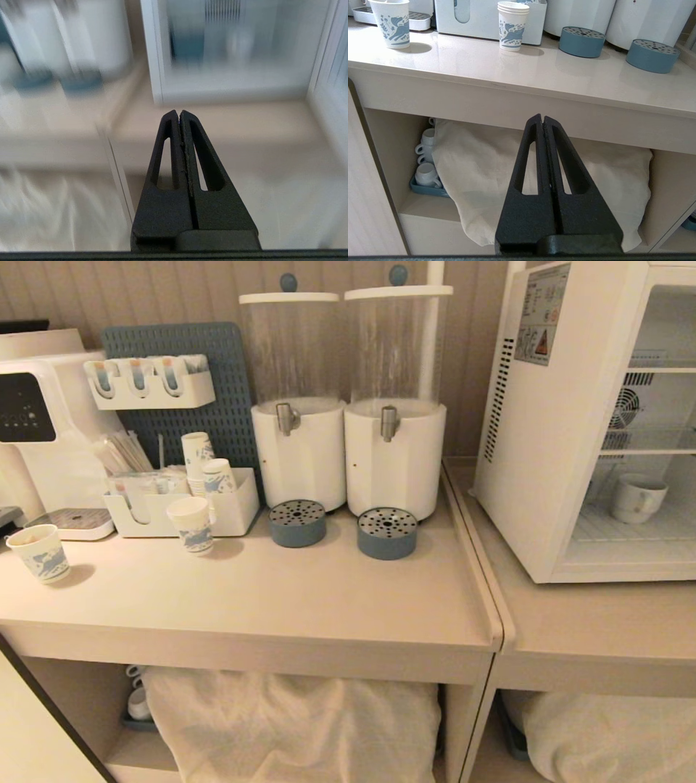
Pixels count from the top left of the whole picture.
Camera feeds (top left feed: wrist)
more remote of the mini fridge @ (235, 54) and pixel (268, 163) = mini fridge @ (235, 54)
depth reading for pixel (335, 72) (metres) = 0.470
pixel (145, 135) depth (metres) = 0.484
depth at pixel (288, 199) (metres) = 0.674
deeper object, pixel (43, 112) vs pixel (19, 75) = pixel (19, 75)
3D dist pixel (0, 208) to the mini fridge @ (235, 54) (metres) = 0.987
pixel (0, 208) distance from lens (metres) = 0.851
